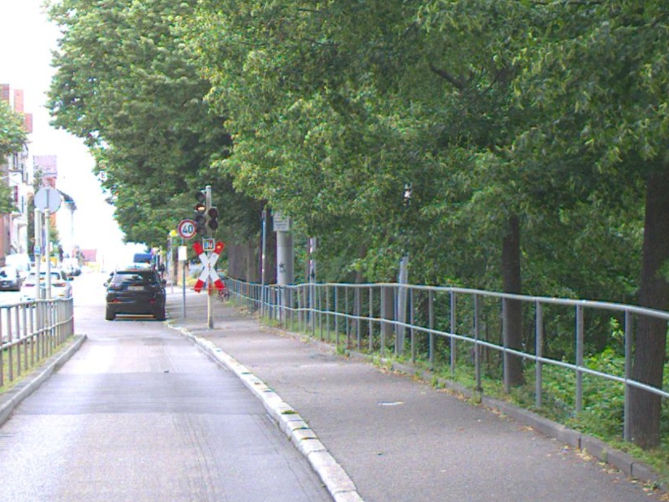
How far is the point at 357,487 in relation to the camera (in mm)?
16998

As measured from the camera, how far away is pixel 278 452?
66.4 feet

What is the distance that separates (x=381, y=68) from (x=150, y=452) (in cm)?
450

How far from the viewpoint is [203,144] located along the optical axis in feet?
212

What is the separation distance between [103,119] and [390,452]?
59759 millimetres

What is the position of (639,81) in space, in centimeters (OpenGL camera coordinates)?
(160, 88, -1479)

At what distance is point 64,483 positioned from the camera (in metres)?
17.6

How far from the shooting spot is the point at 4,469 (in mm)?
18323

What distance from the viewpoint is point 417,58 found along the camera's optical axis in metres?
22.9

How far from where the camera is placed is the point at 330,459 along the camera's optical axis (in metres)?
19.1

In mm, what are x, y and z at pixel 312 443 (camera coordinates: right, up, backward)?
(-163, -1454, -21183)

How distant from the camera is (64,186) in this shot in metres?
65.2

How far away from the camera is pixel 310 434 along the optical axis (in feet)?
72.2

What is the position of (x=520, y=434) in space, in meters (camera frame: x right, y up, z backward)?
(1.35, -1.33, -20.35)
